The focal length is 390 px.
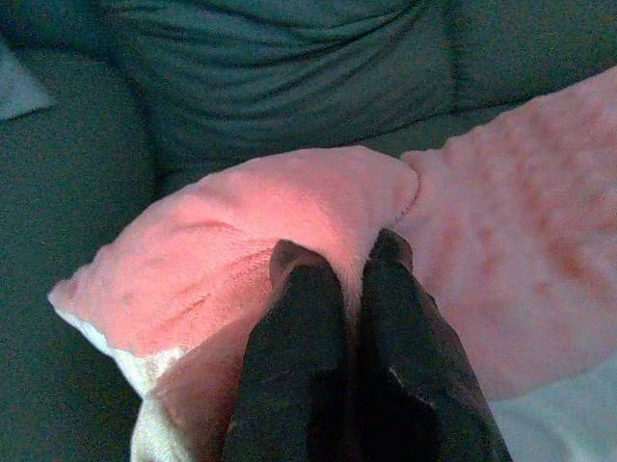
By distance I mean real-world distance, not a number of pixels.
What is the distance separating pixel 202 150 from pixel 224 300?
1.488 feet

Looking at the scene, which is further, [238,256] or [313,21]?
[313,21]

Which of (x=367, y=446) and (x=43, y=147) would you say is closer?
(x=367, y=446)

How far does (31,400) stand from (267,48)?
0.423 m

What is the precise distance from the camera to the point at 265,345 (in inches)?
2.37

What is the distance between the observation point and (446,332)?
0.214 feet

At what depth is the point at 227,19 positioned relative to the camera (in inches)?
17.68

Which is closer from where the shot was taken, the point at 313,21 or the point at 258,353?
the point at 258,353

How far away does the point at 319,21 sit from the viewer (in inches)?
18.81

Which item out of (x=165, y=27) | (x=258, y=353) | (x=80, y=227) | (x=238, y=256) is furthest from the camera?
(x=165, y=27)

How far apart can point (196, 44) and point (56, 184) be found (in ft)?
0.781

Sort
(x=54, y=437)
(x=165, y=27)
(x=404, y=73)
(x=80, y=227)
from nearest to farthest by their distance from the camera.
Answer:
(x=54, y=437), (x=80, y=227), (x=165, y=27), (x=404, y=73)

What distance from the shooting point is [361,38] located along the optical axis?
0.510 meters

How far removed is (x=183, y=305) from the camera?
0.394 ft

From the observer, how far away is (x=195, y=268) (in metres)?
0.119

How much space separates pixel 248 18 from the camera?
0.453 metres

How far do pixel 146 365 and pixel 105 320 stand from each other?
0.032 meters

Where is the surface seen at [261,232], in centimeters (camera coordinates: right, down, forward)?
(-1.4, 0.1, 10.5)

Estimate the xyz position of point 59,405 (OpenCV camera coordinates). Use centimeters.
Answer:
(-14.4, 10.0, 21.8)

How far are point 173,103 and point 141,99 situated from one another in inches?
1.73

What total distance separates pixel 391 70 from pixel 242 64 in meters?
0.211

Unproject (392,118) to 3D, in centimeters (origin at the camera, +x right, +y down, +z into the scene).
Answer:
(11.8, -16.5, 57.9)

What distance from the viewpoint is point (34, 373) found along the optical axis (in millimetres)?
221
